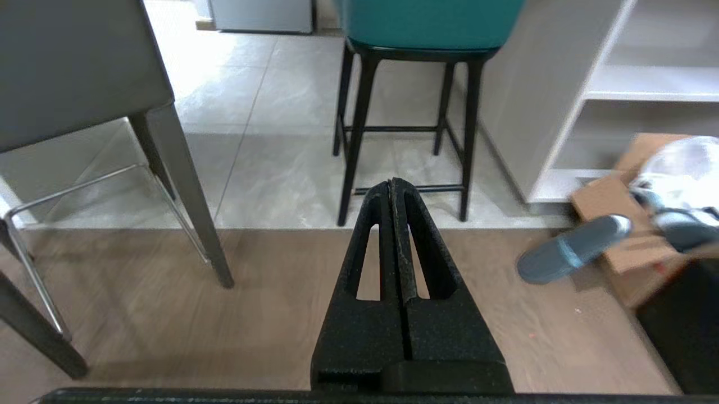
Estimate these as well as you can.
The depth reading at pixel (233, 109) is one hundred sixty-five centimetres.
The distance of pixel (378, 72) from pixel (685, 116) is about one hundred thirty-four centimetres.
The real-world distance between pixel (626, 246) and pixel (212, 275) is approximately one hundred nine centimetres.
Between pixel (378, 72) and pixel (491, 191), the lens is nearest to pixel (491, 191).
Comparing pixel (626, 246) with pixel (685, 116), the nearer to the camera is pixel (626, 246).
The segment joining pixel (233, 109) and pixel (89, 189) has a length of sixty-seven centimetres.
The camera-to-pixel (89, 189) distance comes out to one hundred twenty-two centimetres.
